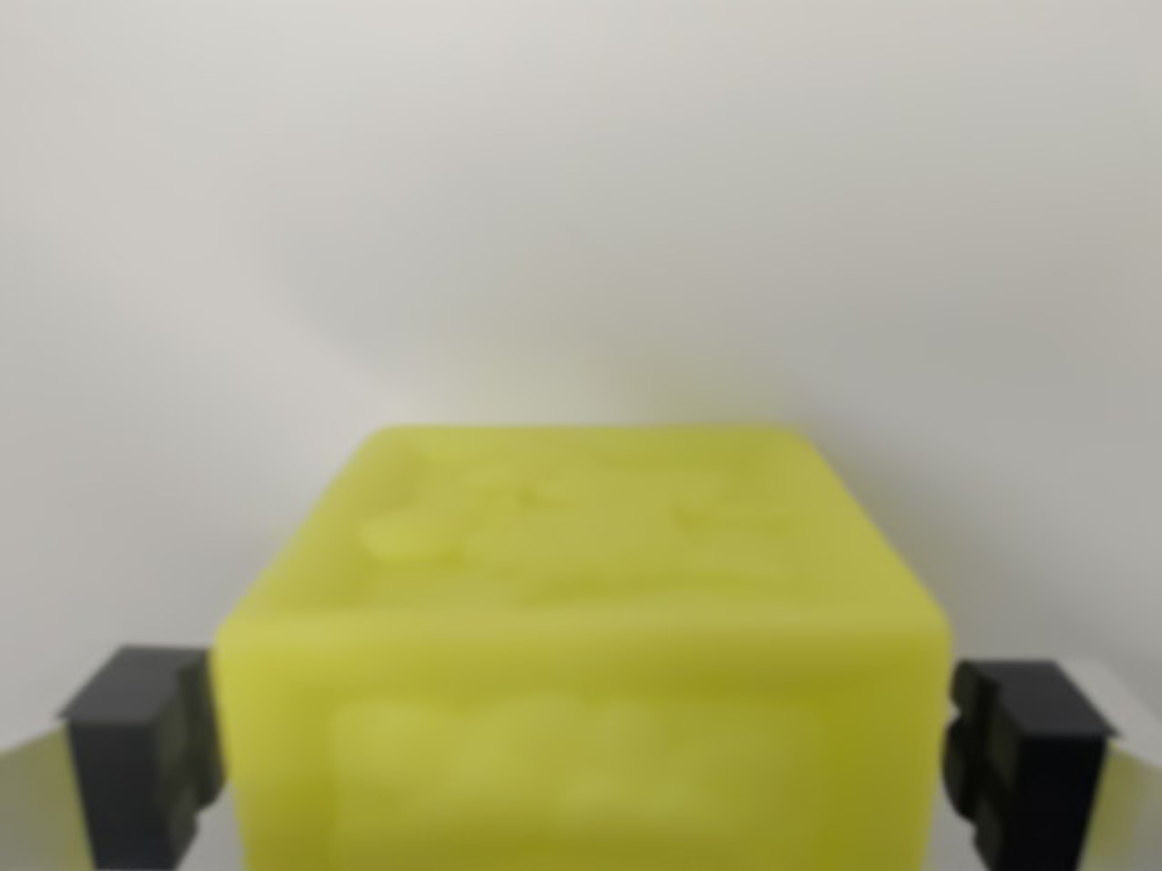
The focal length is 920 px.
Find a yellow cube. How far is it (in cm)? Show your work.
Location: (581, 617)
Endpoints: (213, 648), (950, 648)
Span in pixels = 950 - 213 = 737 px
Real span ≈ 5.5 cm
Distance from the camera = focal length × real span / span in pixels = 920 × 5.5 / 737 = 6.9 cm
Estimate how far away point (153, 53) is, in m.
0.104
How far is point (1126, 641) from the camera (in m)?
0.127
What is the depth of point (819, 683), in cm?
7.1
